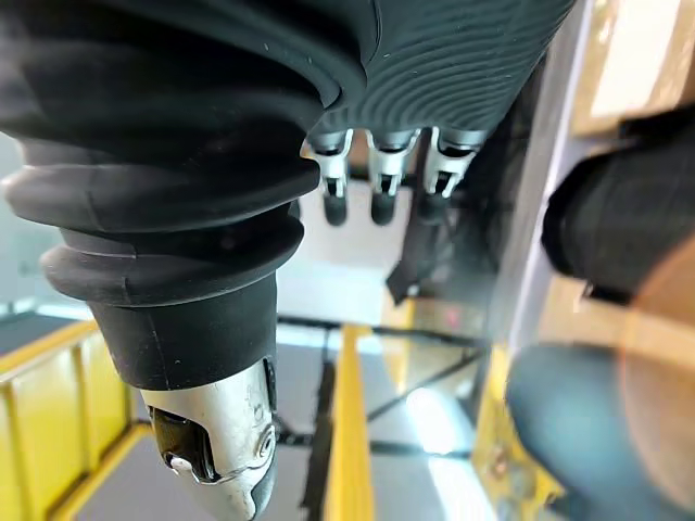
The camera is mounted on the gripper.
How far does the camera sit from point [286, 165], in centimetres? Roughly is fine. 6 cm
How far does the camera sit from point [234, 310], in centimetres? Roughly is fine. 7 cm
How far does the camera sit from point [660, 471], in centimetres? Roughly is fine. 20 cm
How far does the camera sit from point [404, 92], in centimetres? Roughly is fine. 8 cm
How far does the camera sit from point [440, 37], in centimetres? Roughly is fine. 7 cm
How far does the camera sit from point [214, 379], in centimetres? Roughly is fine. 8 cm
